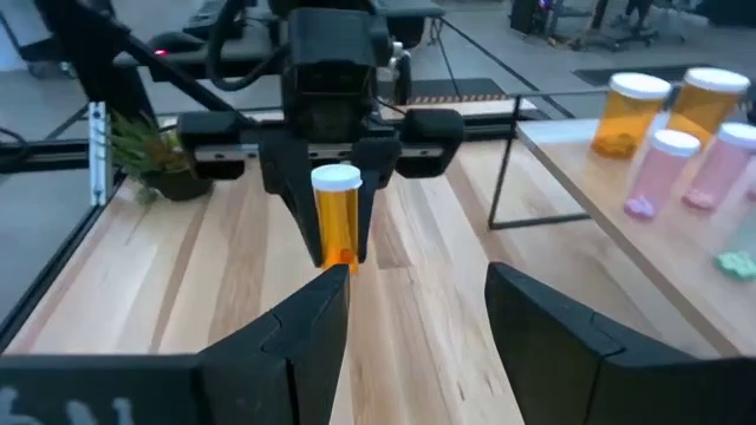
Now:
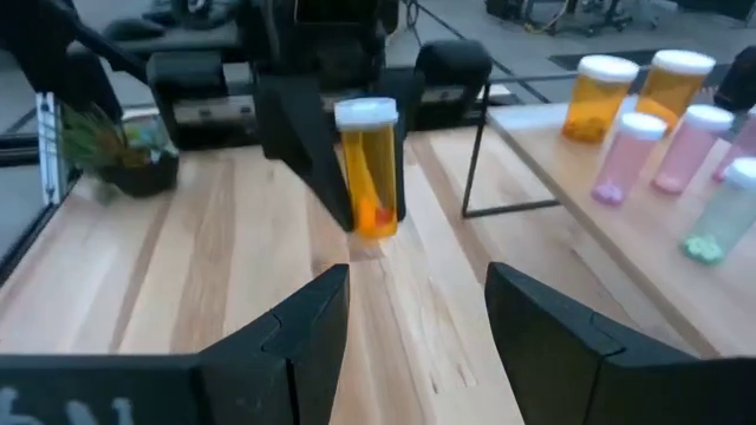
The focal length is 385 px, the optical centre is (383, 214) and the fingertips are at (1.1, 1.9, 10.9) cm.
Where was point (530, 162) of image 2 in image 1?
[560, 176]
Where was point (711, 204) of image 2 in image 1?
[745, 221]
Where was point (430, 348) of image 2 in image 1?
[458, 358]
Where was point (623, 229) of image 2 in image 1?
[654, 244]
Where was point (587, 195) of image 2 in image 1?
[618, 209]
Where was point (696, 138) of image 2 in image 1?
[731, 155]
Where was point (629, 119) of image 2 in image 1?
[661, 136]
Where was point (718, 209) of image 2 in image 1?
[752, 226]
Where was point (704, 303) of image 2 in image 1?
[739, 319]
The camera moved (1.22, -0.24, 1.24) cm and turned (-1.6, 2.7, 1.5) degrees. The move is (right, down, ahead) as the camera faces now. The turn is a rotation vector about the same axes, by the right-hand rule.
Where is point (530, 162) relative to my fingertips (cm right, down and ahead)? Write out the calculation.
Match in image 1: (560, 176)
Lens distortion: small
Corrected for the turn = (560, 176) rotated by (1.6, -2.7, -1.5) degrees = (538, 162)
Parallax in x = 538 - 530 = 8 px, too small to triangulate
Estimated depth ~ 33.2 cm
Right of the camera ~ 12.8 cm
Down from the camera ~ -4.6 cm
Offset = (right, down, depth) - fingertips = (12.8, -4.6, 33.2) - (1.1, 1.9, 10.9) = (11.7, -6.5, 22.3) cm
Between the fingers? no
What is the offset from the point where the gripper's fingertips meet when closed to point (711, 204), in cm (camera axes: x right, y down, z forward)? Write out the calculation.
Match in image 1: (745, 221)
Lens distortion: small
Corrected for the turn = (745, 221) rotated by (1.6, -2.7, -1.5) degrees = (712, 201)
Parallax in y = 201 - 204 = -3 px, too small to triangulate
Estimated depth ~ 22.5 cm
Right of the camera ~ 19.4 cm
Down from the camera ~ -0.6 cm
Offset = (right, down, depth) - fingertips = (19.4, -0.6, 22.5) - (1.1, 1.9, 10.9) = (18.3, -2.5, 11.6) cm
Between the fingers? no
